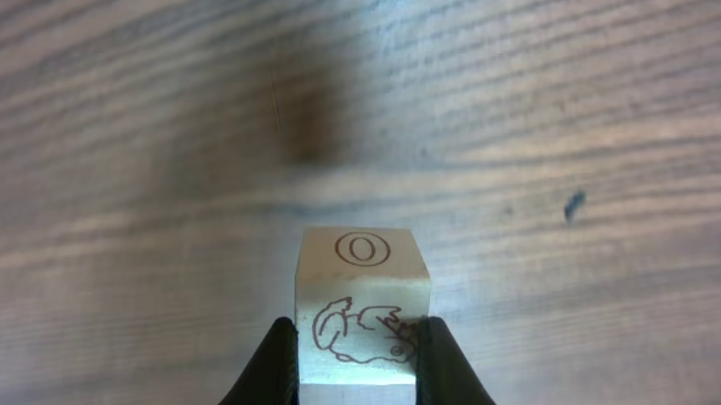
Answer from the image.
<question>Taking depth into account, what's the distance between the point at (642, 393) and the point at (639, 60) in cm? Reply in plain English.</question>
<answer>Looks like 16.8 centimeters.</answer>
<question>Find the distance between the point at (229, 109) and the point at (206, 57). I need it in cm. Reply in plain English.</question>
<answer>Around 1.9 centimeters, point to point.</answer>
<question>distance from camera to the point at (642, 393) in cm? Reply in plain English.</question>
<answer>That's 21.0 centimeters.</answer>
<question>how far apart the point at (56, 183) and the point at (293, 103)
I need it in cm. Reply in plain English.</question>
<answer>It's about 9.6 centimeters.</answer>
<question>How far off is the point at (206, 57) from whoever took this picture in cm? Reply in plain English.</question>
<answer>That's 14.0 centimeters.</answer>
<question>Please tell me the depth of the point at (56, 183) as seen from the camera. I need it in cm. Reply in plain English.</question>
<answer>The point at (56, 183) sits about 15.1 centimeters away.</answer>
